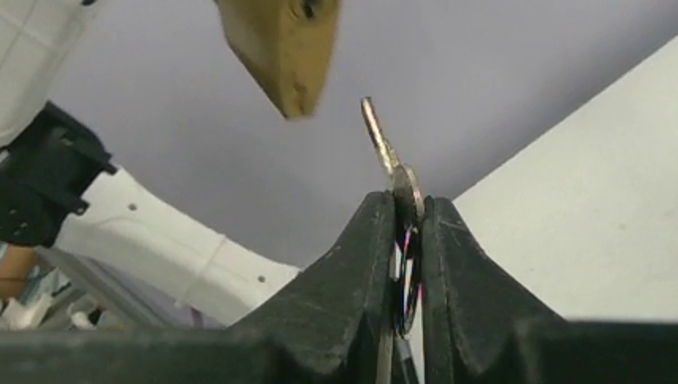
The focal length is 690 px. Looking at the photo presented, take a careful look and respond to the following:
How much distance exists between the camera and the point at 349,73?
32.29 inches

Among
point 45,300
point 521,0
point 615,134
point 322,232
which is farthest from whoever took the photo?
point 45,300

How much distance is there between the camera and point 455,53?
2.688 ft

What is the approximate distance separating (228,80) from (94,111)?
0.155m

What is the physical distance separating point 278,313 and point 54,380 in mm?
53

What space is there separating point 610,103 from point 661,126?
0.101m

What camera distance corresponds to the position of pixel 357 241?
114mm

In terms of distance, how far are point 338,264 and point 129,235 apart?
19.31 inches

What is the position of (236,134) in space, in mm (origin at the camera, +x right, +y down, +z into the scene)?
(-120, -71, 844)

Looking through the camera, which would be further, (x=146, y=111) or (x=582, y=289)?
(x=146, y=111)

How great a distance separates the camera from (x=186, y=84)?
810 millimetres

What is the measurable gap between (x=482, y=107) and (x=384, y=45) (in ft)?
0.499

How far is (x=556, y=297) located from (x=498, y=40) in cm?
34.2

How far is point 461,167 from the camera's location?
0.891 meters

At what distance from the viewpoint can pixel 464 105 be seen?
0.852m

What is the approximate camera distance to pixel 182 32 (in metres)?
0.781

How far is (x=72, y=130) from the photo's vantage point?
55.8 centimetres

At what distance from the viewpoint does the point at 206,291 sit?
58.6 cm

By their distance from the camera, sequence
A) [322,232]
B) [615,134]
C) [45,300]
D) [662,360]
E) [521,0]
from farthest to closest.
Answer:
[45,300] > [322,232] > [521,0] > [615,134] > [662,360]

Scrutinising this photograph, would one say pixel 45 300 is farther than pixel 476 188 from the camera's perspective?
Yes

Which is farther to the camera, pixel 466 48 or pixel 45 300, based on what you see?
pixel 45 300

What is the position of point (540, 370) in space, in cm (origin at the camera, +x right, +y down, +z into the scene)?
(1.1, 1.0, 3.7)

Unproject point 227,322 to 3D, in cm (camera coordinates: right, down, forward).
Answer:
(-9.0, 10.7, 59.7)
